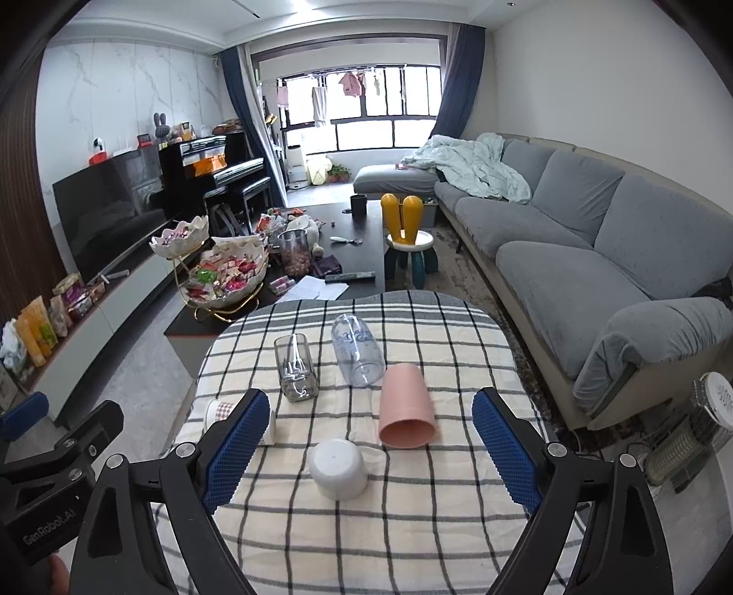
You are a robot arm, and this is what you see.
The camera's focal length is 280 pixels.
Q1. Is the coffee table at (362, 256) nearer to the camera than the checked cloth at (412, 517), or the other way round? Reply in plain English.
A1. The checked cloth is closer.

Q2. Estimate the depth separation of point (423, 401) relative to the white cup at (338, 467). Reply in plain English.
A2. Depth difference is 2.7 in.

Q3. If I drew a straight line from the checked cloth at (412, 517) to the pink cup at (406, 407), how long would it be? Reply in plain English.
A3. Close to 5.7 in.

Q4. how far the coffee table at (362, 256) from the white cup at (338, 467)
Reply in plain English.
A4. Best guess: 33.5 in.

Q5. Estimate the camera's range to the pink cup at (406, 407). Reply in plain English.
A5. Maybe 13.0 in.

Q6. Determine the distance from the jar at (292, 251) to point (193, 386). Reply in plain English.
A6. The distance is about 30.9 in.

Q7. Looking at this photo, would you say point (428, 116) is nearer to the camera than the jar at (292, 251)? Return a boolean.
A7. false

